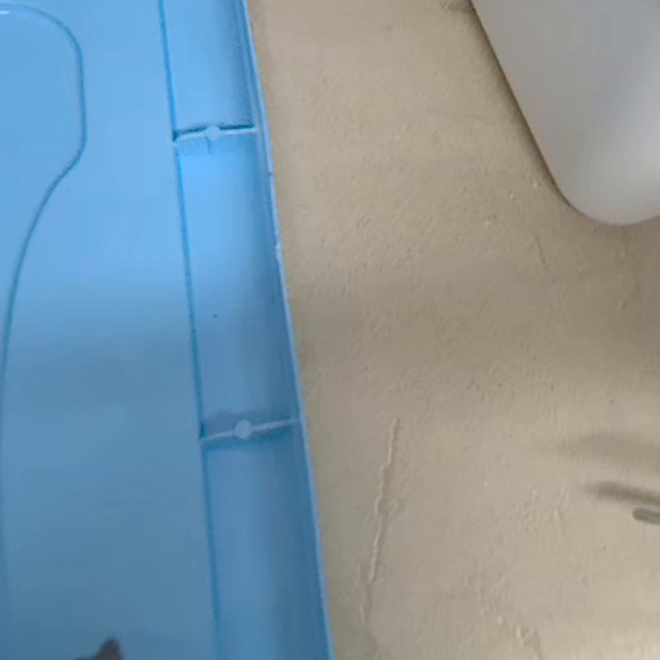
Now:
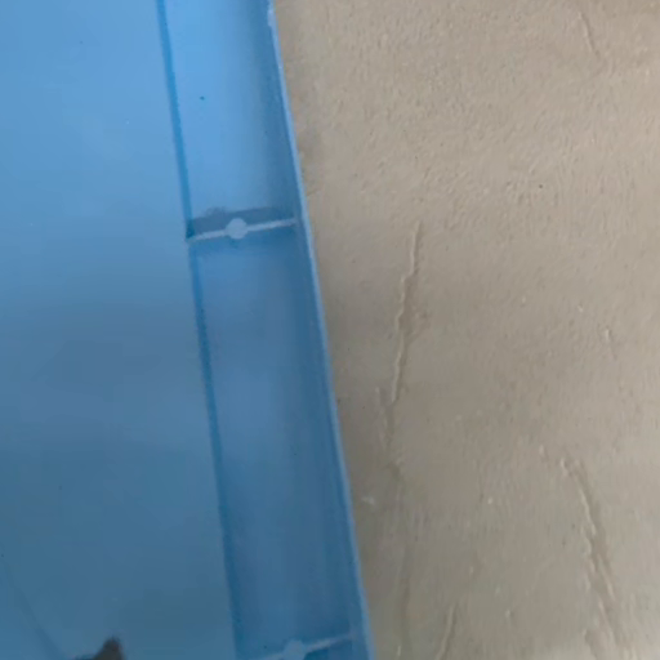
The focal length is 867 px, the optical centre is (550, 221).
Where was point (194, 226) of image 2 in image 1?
[205, 427]
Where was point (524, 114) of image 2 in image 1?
[485, 323]
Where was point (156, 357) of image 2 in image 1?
[170, 544]
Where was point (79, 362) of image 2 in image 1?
[103, 550]
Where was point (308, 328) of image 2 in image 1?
[301, 515]
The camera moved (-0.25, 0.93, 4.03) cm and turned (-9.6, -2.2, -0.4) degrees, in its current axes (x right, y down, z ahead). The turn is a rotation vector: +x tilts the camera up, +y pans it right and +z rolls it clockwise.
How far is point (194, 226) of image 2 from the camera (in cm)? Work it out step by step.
Same point in image 1: (205, 427)
Lens distortion: small, but non-square pixels can throw off triangulation
Depth ≈ 17.6 cm
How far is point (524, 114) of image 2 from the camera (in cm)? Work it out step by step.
Same point in image 1: (485, 323)
Lens distortion: small, but non-square pixels can throw off triangulation
Depth ≈ 20.2 cm
